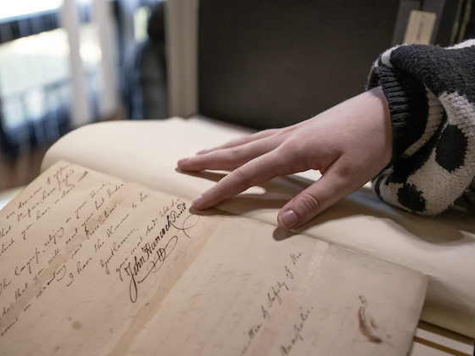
> How far into the scene is the spot at x=141, y=255, counting from the camera?
397 millimetres
> How far away from the viewer does the cuff of sweater sit?
414 millimetres
> Length of the straight line joining the spot at x=470, y=295 and the cuff of sweater near x=404, y=108?
165 millimetres
> I want to know how far the spot at x=81, y=256 is from the camera.
399 millimetres
> Distance from camera to the spot at x=59, y=297: does it exceed 500 millimetres? (Y/N)
N
